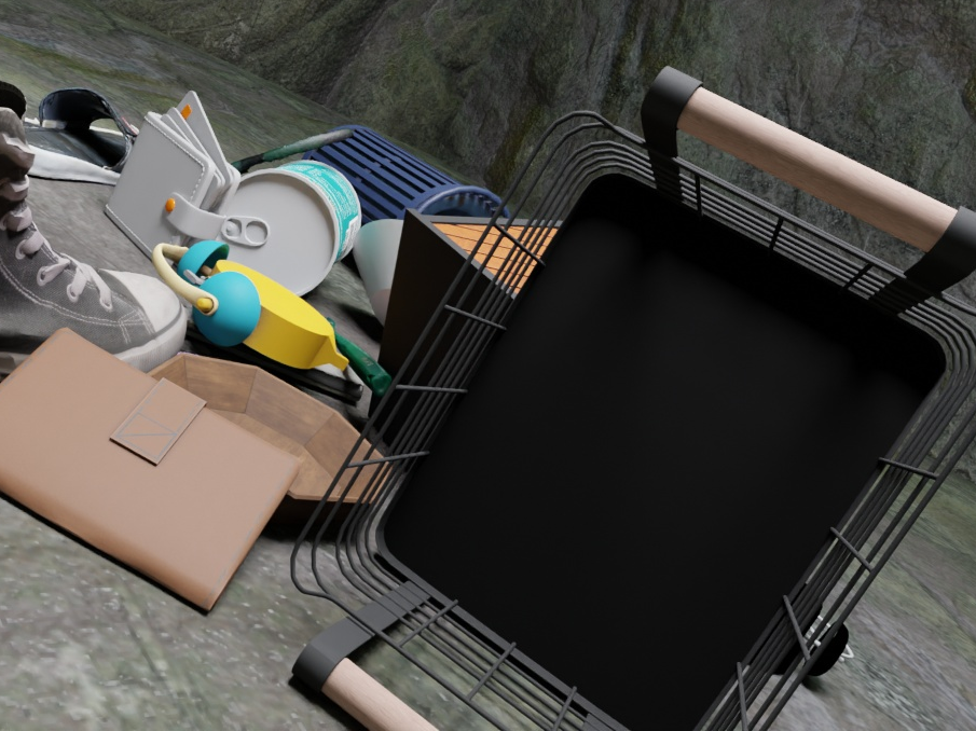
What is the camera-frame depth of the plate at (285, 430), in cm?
48.5
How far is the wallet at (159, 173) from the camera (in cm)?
73.5
